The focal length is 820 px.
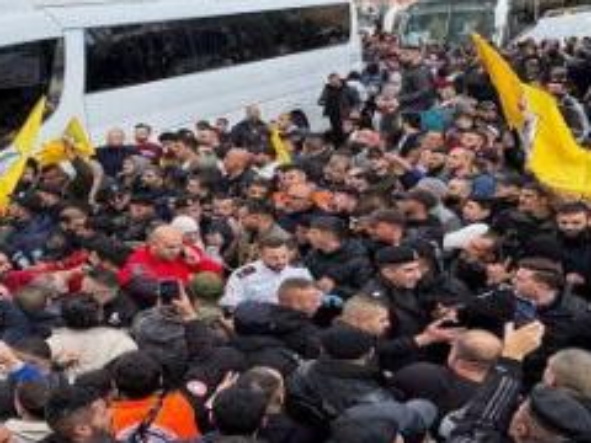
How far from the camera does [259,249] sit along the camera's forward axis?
19.6 feet

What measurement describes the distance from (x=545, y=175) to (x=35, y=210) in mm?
4732

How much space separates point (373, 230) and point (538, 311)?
176 centimetres

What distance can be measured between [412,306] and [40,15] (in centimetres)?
795

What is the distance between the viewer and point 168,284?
5.63m

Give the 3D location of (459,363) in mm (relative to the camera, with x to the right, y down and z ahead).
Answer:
(713, 656, 3929)

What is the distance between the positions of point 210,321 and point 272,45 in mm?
11882

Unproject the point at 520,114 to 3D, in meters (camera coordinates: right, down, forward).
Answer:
(2.11, -1.04, 8.46)

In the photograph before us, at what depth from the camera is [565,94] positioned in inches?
587

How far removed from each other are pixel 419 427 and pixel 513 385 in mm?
488

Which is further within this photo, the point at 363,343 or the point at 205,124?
the point at 205,124

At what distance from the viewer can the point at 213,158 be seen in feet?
32.3

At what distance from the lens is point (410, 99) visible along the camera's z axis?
53.8 ft

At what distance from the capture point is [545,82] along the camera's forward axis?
1715 cm

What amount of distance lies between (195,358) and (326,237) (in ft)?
7.54

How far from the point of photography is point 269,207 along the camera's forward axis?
24.4 ft

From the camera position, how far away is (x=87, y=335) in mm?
4439

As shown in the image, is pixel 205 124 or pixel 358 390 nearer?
pixel 358 390

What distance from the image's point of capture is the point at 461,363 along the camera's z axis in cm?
392

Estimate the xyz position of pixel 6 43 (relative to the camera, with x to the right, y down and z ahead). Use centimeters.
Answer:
(-367, -222, 989)
